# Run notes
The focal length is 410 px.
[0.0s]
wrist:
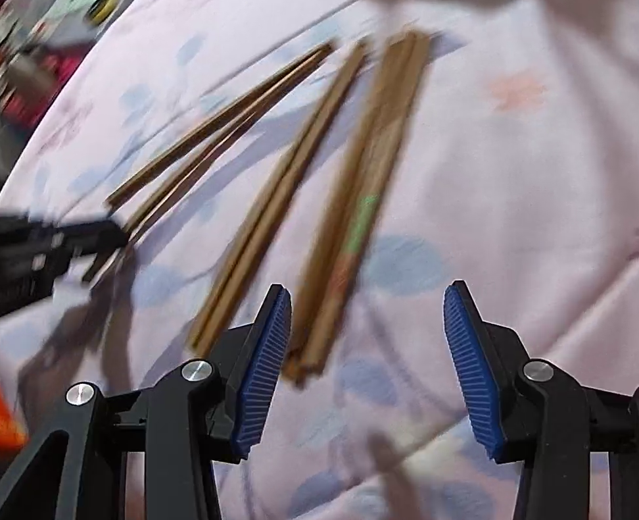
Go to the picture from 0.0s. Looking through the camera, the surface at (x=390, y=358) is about 6.3 in away.
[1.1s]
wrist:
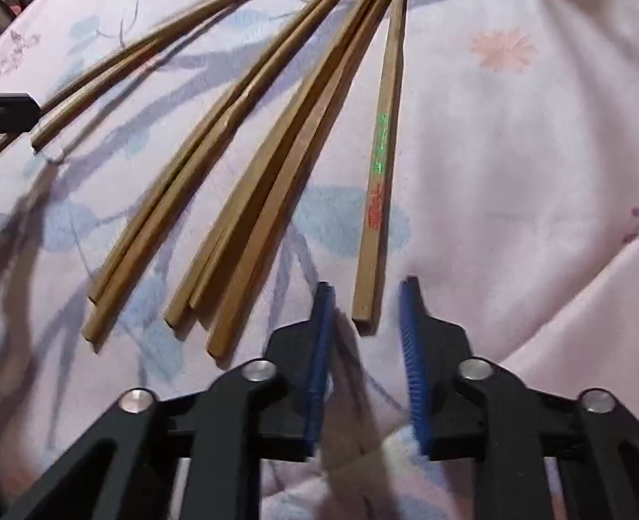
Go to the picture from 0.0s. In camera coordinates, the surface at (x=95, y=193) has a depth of 10.8 in.
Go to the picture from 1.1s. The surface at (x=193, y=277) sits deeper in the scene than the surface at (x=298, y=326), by 1.6 in.
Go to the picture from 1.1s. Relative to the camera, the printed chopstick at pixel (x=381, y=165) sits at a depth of 5.8 in.
